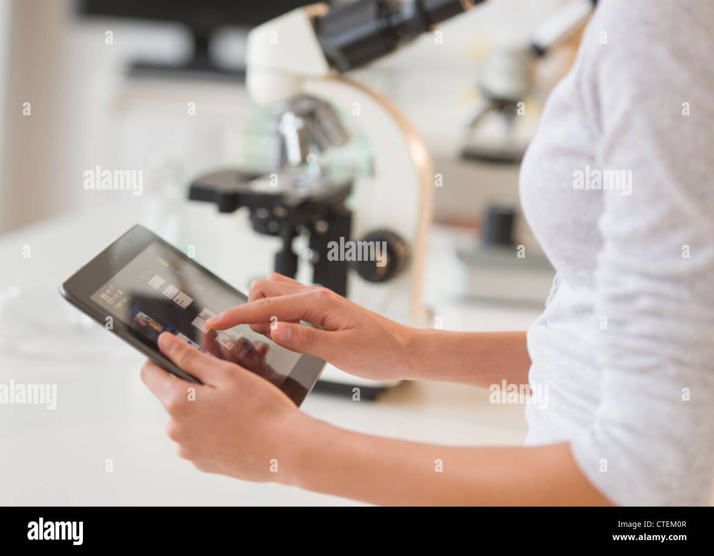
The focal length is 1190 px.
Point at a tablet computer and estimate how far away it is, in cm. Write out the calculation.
Position in the image: (177, 309)
Edge pixels: (85, 264), (316, 380)
Size in the image = √((316 − 85)² + (380 − 264)²) = 258 px
True size ≈ 18.5 cm
Distance from the camera = focal length × true size ÷ size in the image = 1190 × 18.5 ÷ 258 = 85.3 cm
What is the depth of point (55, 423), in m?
1.035
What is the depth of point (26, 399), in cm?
107.5
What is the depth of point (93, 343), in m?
1.230
